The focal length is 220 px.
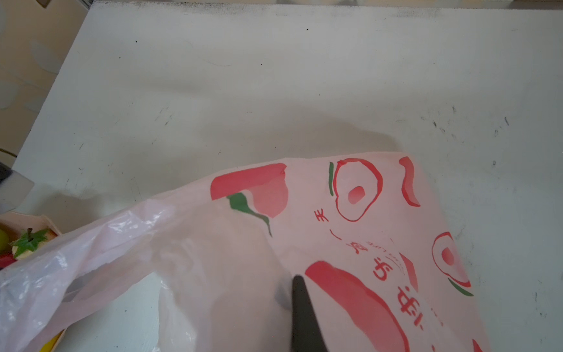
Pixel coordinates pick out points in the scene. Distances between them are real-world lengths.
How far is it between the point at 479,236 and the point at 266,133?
1.116 feet

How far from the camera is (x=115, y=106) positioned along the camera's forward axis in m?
0.450

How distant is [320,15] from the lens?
1.371 ft

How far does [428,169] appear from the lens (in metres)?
0.318

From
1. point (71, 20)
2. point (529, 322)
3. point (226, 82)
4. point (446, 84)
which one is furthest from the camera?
point (71, 20)

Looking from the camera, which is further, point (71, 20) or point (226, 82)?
point (71, 20)

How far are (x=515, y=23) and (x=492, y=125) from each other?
7.49 inches

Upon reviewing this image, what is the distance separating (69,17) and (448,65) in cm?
90.1

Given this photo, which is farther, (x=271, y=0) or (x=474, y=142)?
(x=271, y=0)

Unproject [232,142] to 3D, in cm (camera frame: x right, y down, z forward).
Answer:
(-8.6, -5.6, 38.5)

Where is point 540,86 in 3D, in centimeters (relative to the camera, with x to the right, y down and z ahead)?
(40.2, -12.9, 31.9)

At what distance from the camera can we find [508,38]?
13.58 inches

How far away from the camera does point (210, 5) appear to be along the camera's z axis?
47.3 centimetres

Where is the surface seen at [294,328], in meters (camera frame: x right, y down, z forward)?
(0.004, 0.043, 0.067)

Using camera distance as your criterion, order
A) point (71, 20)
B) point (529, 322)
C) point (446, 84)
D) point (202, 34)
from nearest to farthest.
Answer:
point (529, 322), point (446, 84), point (202, 34), point (71, 20)

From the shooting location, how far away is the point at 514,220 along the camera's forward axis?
0.936ft

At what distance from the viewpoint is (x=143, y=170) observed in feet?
1.318

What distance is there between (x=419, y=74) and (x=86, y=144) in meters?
0.637

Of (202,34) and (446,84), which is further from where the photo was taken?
(202,34)

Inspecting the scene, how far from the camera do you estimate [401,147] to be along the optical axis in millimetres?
332

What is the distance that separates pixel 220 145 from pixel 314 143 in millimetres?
165

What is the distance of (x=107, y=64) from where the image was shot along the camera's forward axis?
0.481 meters

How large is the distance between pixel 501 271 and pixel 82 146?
2.358 feet
